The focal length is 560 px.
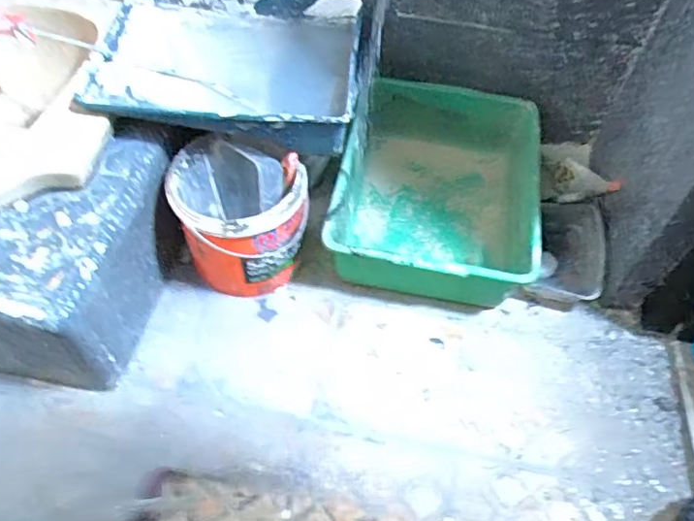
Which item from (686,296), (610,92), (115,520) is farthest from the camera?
(610,92)

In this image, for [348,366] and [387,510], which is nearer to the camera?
[387,510]

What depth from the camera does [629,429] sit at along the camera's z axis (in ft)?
2.509

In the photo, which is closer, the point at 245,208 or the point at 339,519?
the point at 339,519

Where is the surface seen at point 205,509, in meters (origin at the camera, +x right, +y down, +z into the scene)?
(-0.175, 0.306, 0.689)

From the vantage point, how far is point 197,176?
79.8cm

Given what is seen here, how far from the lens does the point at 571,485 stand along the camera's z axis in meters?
0.724

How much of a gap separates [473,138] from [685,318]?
470 millimetres

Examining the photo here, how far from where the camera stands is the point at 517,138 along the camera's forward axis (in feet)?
3.251

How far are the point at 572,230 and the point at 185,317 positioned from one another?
61.7 cm

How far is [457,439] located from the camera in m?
0.760

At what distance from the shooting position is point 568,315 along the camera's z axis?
86.6cm

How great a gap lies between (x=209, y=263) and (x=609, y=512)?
2.059ft

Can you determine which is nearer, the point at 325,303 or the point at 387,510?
the point at 387,510

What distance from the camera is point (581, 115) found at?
1.013 metres

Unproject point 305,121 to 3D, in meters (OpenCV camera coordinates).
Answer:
(-0.052, -0.175, 0.701)

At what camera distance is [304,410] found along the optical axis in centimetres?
77.3

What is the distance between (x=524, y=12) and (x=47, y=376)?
2.924 ft

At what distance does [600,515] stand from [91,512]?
2.038 feet

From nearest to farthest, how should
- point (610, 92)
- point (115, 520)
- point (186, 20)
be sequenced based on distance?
point (115, 520)
point (186, 20)
point (610, 92)

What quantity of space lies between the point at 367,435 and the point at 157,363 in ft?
1.027

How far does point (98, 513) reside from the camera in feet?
2.182

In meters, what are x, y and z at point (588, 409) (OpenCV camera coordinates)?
(0.337, 0.208, 0.781)
